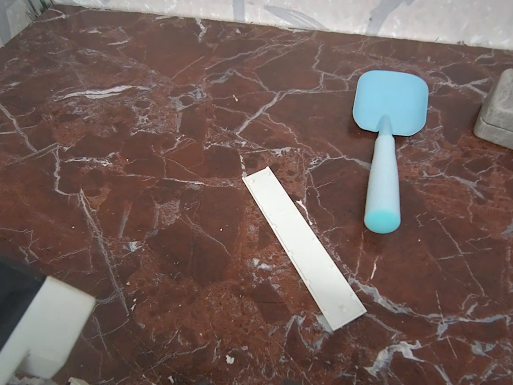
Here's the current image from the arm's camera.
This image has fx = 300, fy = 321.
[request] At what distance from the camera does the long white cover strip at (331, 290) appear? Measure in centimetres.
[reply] It's about 22.9 cm away.
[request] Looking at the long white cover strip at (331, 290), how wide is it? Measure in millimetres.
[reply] 28 mm, roughly.
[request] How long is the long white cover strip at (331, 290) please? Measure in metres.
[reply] I make the long white cover strip at (331, 290) about 0.147 m.
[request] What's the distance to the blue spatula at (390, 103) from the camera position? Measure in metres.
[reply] 0.313 m from the camera.
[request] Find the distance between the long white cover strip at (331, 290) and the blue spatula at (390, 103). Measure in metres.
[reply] That's roughly 0.205 m.
